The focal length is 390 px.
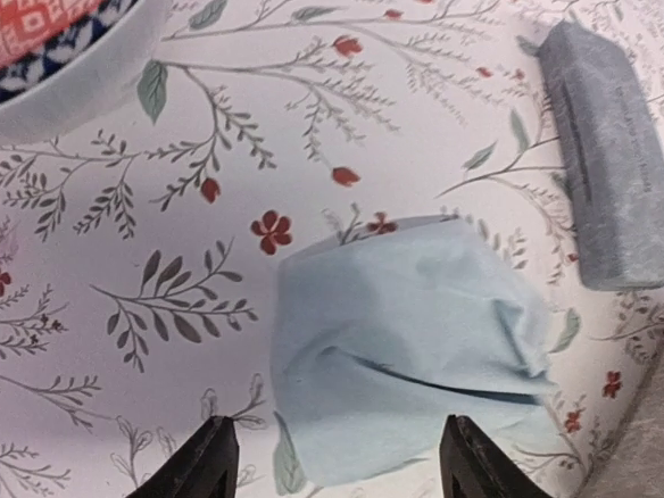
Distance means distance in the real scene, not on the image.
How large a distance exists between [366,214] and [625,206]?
128mm

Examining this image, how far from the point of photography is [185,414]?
132mm

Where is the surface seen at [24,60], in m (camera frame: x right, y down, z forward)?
(-0.084, -0.050, 0.074)

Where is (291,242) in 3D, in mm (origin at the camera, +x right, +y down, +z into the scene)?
(-16, -2, 154)

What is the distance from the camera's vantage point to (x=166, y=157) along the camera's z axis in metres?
0.15

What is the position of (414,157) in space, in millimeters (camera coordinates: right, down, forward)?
(38, -42, 172)

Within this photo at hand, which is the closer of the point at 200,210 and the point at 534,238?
the point at 200,210

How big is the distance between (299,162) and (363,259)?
0.05 meters

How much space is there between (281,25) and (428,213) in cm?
12.1

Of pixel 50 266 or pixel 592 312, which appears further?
pixel 592 312

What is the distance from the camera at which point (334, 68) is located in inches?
6.92

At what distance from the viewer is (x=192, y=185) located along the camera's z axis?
15.2cm

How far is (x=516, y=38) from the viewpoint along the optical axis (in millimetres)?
208

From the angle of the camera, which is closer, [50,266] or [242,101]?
[50,266]

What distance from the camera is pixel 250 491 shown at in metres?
0.13

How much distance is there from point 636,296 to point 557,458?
0.11 m

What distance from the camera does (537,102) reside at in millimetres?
197

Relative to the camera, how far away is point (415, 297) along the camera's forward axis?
15.8 centimetres

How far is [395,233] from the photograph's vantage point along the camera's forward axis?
0.524 feet

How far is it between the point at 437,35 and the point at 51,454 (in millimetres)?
283

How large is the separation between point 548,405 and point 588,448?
44mm
